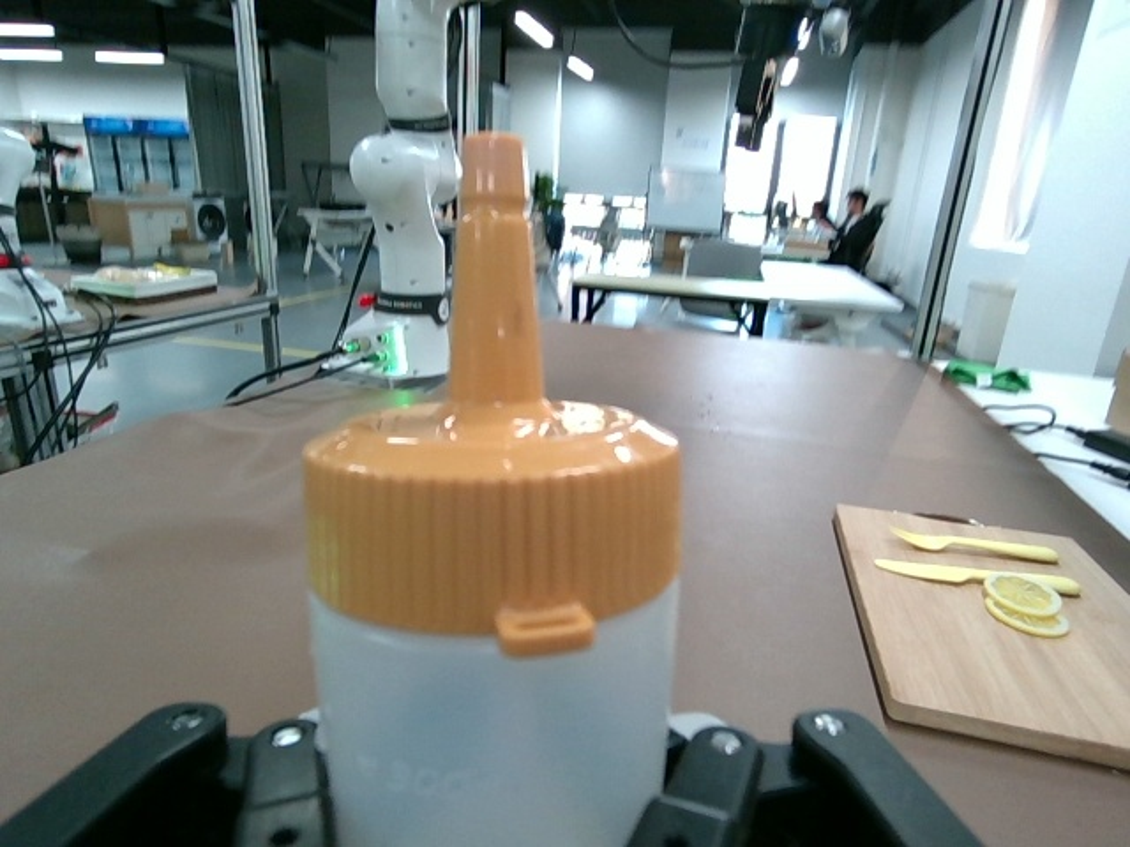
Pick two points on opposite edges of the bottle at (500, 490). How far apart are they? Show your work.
True size ≈ 4.2 cm
Edges: (306, 490), (678, 490)
Size in the image = 678 - 306 = 372 px
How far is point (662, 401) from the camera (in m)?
1.163
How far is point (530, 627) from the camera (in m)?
0.068
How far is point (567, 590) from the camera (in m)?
0.069
